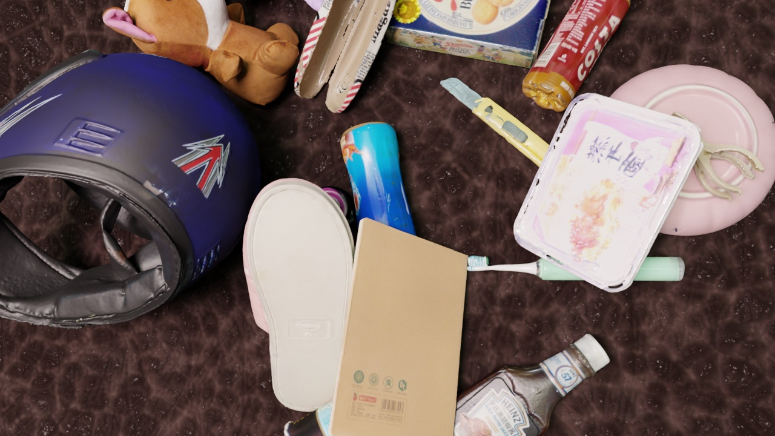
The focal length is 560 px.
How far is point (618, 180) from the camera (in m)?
0.53
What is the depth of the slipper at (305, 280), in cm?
58.8
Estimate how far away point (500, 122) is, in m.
0.63
